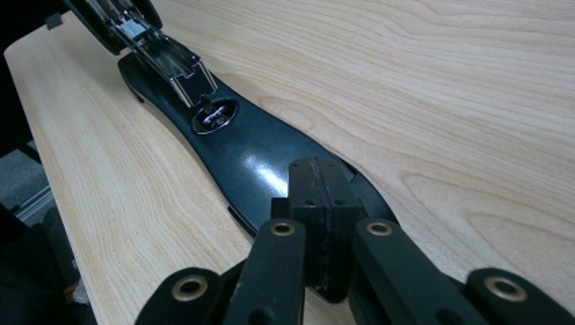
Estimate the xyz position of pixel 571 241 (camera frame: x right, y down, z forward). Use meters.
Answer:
(0.094, 0.026, 0.097)

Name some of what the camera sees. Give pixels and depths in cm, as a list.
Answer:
- small oval metal anvil (216, 118): 15.9 cm
- metal staple channel (167, 61): 15.1 cm

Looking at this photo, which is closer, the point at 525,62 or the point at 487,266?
the point at 487,266

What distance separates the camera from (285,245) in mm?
62

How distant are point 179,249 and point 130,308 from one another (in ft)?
0.097

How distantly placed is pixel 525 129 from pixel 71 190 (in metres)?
0.243

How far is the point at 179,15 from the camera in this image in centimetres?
30.0

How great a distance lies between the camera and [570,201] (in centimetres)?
10.5

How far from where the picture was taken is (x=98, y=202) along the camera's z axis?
0.167 m

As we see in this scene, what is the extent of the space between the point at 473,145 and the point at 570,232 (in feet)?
0.146

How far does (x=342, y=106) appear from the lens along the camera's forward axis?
163 mm

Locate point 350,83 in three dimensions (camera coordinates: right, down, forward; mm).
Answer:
(37, -46, 172)

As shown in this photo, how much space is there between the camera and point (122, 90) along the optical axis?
23.8cm

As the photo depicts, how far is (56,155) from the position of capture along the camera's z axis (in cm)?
20.7

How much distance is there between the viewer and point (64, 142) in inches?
8.40

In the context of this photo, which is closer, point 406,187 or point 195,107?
point 406,187

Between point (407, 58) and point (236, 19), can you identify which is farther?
point (236, 19)

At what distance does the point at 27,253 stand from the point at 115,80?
0.176m
